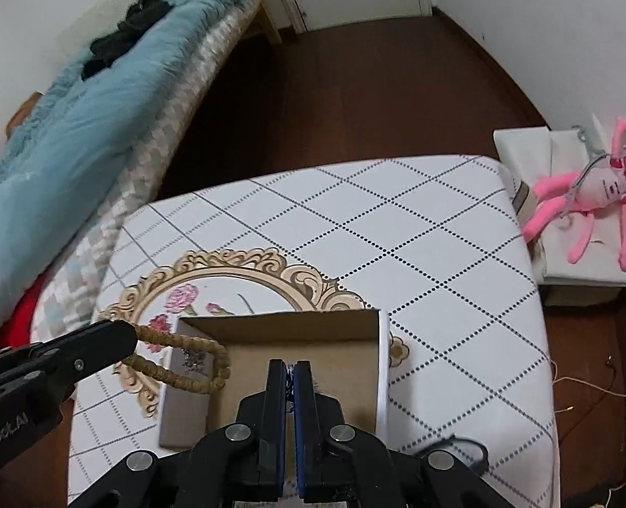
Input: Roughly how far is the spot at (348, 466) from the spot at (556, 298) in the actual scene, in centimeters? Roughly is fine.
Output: 70 centimeters.
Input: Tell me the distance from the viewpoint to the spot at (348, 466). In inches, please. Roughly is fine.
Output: 3 inches.
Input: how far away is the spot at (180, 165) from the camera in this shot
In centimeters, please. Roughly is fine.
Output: 130 centimeters.
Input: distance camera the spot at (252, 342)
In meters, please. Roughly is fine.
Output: 0.30 meters.
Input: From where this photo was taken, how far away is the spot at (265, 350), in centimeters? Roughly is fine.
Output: 30 centimeters.
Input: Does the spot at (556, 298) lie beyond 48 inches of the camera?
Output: No.
